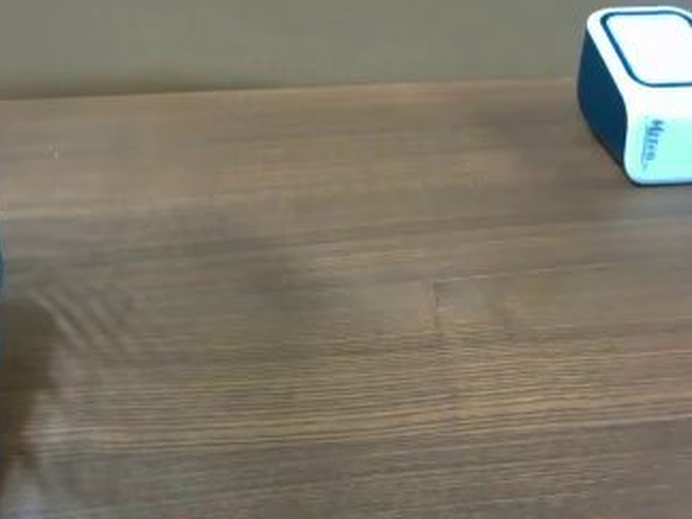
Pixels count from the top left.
<question>Would you say the small white box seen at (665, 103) is less than 0.3 m from the gripper's fingertips? Answer yes or no.</question>
<answer>No</answer>
